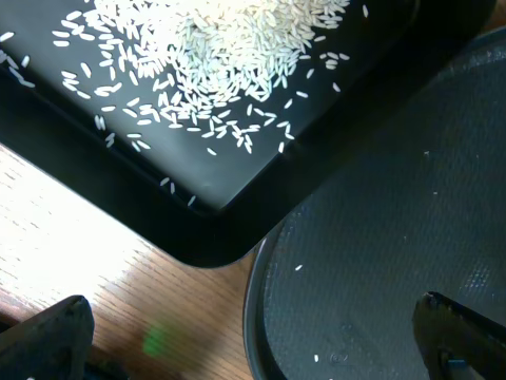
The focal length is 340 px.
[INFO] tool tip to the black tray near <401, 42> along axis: 12.3 cm
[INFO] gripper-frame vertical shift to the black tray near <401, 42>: up by 6.3 cm
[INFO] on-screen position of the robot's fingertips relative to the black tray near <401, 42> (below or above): below
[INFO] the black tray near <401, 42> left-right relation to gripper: right
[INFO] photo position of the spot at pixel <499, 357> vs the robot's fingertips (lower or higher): lower
